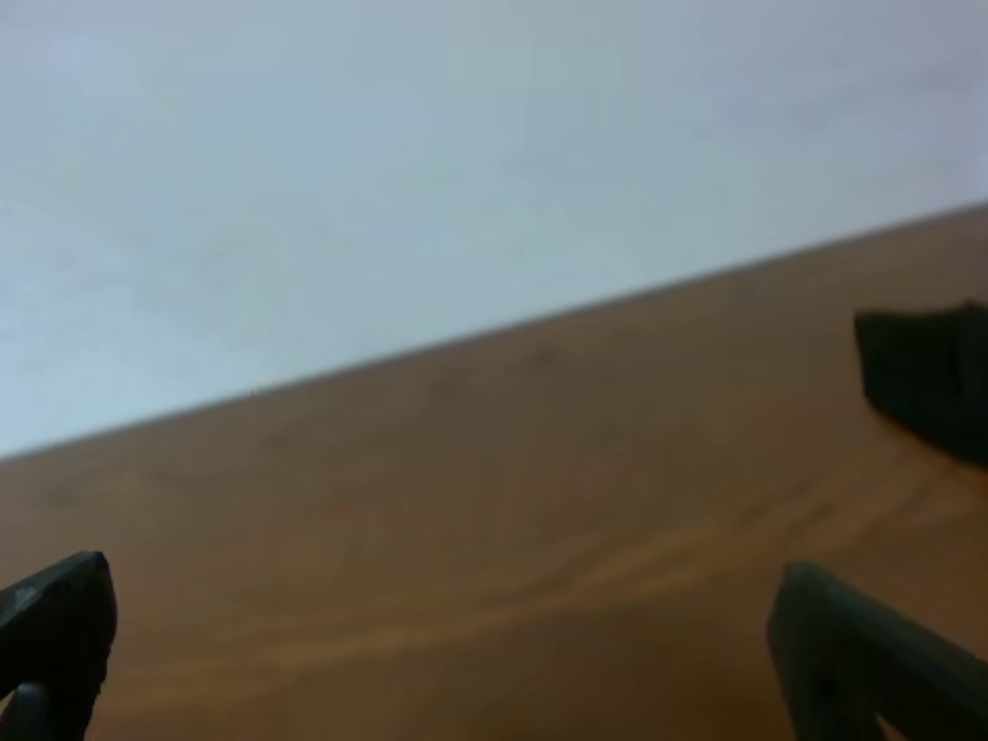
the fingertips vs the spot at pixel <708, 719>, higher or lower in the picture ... higher
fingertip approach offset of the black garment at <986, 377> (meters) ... 0.271
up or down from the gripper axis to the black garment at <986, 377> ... down
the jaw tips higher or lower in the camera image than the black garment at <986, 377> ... lower
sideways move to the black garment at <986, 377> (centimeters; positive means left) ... -30.8
